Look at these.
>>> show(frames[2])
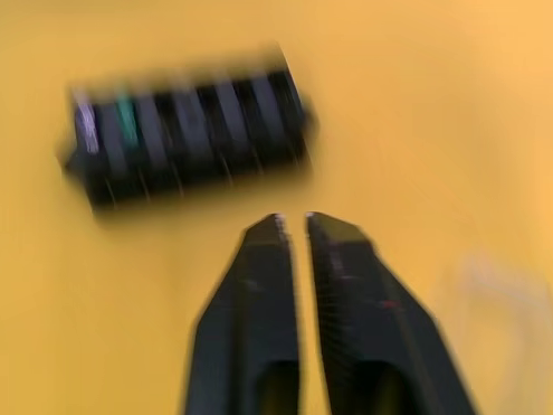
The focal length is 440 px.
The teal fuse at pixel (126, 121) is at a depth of 15.8 centimeters.
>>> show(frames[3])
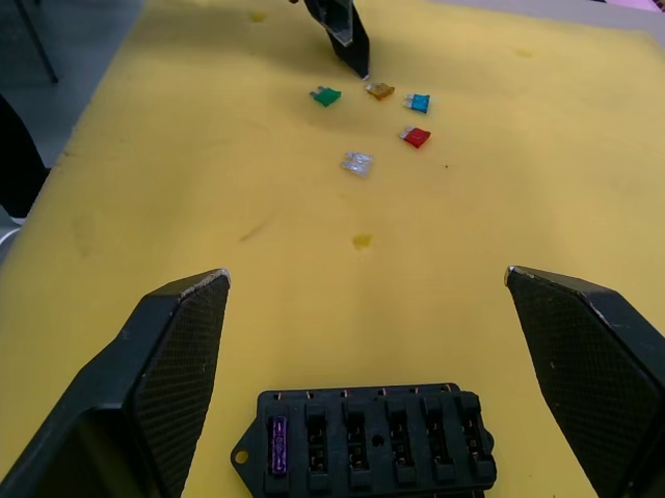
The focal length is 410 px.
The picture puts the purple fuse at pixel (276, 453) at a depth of 15.1 centimeters.
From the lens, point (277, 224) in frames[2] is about 9.1 centimeters away.
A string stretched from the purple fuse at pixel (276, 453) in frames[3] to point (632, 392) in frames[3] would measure 12.3 centimeters.
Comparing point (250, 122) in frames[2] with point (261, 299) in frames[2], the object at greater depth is point (250, 122) in frames[2].
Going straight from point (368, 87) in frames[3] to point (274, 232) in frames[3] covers 16.3 centimeters.
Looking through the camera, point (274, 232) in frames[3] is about 24.0 centimeters away.
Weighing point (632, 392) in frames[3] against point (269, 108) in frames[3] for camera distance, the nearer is point (632, 392) in frames[3].
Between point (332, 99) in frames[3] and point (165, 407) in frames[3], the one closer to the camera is point (165, 407) in frames[3].
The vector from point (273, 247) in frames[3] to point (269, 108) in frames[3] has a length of 12.2 centimeters.
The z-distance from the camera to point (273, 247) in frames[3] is 23.3 centimeters.
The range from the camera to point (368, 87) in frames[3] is 32.9 centimeters.
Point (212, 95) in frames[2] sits 16.9 centimeters from the camera.
